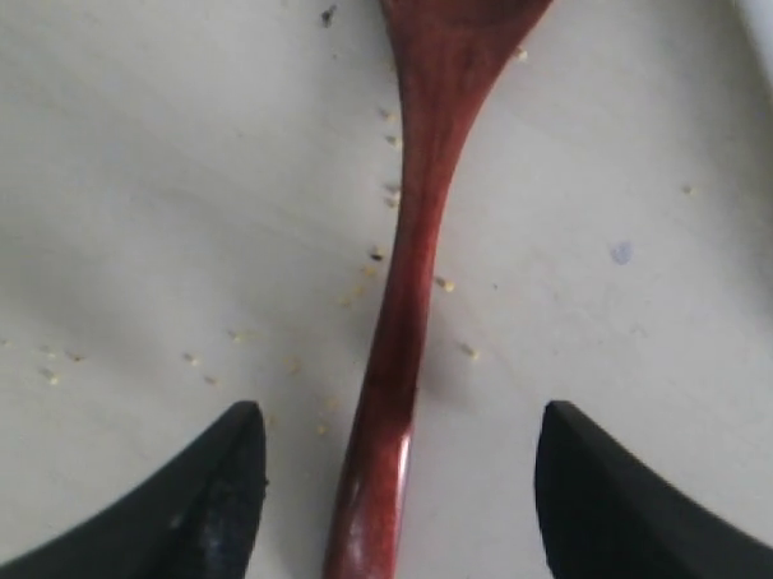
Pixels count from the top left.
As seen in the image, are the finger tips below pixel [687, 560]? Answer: No.
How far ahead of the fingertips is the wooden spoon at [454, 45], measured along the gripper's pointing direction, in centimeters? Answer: About 2.7 cm along the axis.
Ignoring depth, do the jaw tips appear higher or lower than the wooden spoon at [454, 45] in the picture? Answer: The jaw tips are lower in the picture.
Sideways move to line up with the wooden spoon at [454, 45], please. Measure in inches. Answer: From here, 0.4 in right.
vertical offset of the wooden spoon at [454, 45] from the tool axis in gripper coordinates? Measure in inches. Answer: It's 2.8 in up.
